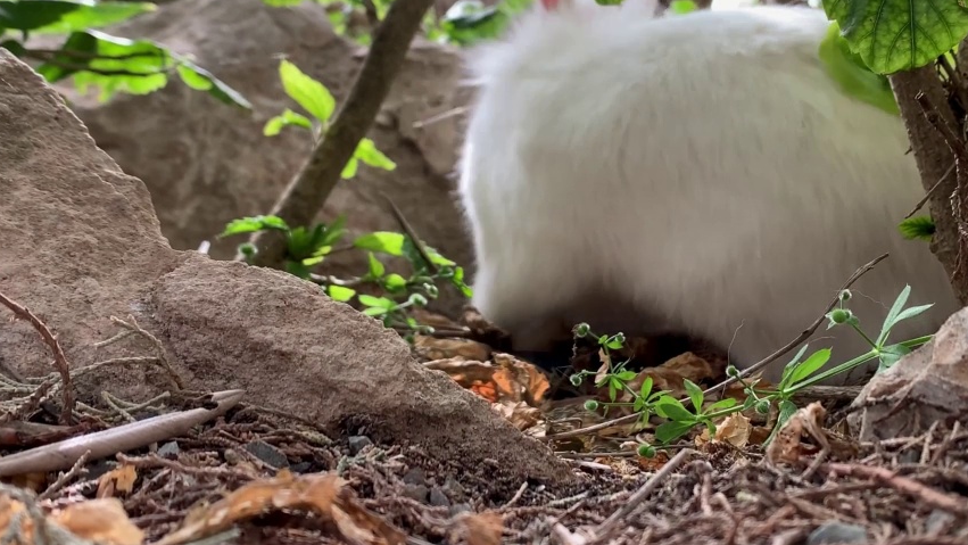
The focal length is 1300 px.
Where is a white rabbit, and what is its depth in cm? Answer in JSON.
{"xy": [681, 176], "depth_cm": 59.4}
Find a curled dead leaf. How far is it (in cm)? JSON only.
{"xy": [288, 497], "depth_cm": 33.9}
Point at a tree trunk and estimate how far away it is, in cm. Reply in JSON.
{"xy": [936, 173], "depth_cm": 51.8}
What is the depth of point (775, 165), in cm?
57.5
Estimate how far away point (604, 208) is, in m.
0.624
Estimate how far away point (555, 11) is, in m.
0.718
